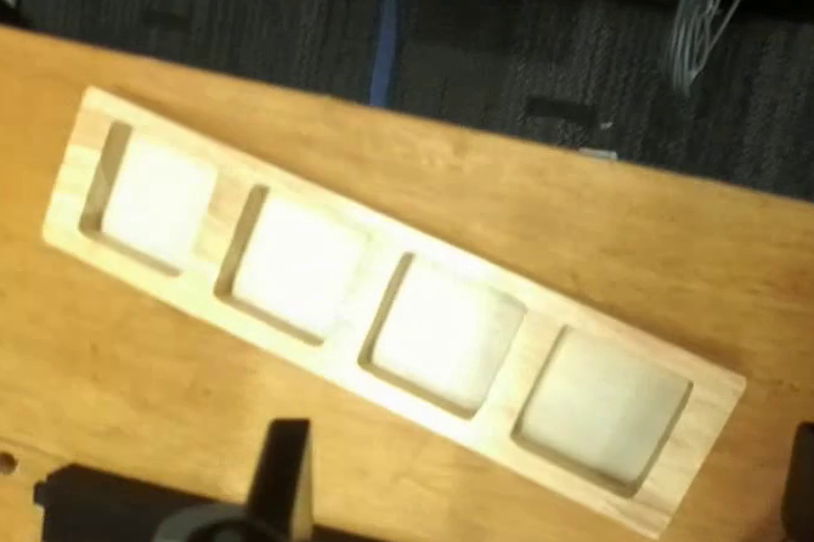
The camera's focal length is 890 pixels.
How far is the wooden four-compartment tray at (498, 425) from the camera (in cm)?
27.9
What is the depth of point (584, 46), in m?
1.150
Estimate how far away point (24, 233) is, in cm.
31.3
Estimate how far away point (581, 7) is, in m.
1.144
